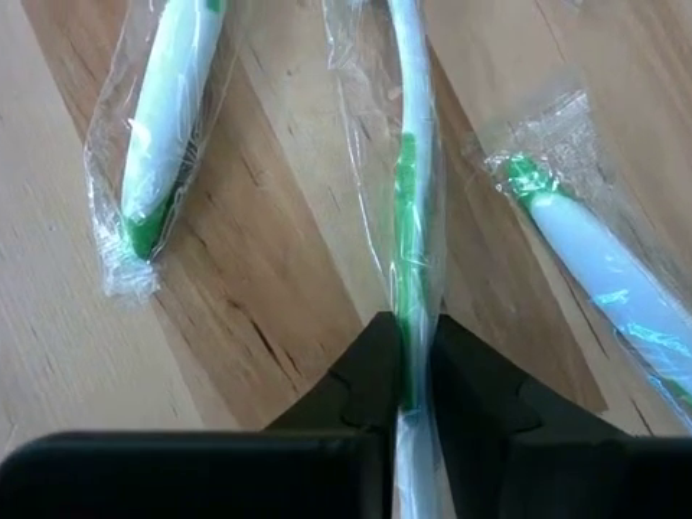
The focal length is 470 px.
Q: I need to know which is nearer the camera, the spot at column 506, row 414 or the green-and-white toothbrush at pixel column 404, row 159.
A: spot at column 506, row 414
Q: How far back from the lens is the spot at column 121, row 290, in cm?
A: 11.1
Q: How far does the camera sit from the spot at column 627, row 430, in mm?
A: 104
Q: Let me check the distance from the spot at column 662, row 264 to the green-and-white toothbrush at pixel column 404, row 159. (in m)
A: 0.066
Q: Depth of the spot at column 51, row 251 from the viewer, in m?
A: 0.114
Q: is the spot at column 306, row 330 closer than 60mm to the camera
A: No.
